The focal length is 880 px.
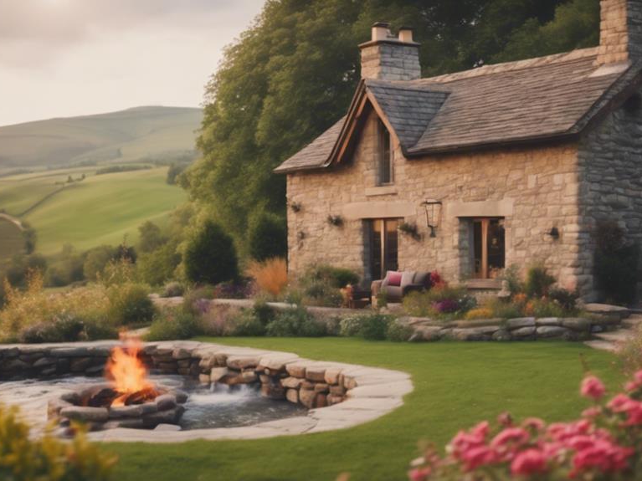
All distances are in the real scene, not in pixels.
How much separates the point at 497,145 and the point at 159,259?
21.7 m

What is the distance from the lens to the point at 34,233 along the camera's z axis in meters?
50.6

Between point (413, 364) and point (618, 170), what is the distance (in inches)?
310

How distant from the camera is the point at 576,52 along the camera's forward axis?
20124 millimetres

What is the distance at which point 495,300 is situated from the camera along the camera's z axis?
16877mm

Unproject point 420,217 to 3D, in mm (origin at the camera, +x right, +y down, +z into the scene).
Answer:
(2342, -532, 20747)

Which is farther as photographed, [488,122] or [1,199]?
[1,199]

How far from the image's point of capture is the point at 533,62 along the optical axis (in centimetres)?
2093

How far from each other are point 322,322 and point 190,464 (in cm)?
997

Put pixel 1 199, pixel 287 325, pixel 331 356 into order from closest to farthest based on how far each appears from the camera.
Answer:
pixel 331 356 → pixel 287 325 → pixel 1 199

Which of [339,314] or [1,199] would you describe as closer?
[339,314]

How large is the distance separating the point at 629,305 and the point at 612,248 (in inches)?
47.5

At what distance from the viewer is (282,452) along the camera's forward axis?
7.80 m

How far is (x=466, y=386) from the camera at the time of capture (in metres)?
10.6

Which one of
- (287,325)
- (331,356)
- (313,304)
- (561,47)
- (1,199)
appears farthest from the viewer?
(1,199)

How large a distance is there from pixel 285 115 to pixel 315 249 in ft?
25.5

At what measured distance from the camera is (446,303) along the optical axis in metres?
17.4

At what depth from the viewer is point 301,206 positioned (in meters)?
24.2

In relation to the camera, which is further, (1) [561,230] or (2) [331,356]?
(1) [561,230]

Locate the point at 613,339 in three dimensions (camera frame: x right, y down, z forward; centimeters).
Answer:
(481, 162, 1451)

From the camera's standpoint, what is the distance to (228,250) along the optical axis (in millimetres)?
23753

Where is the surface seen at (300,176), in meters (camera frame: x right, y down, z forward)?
(-0.55, -1.75, 24.18)

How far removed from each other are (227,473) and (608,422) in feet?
11.1
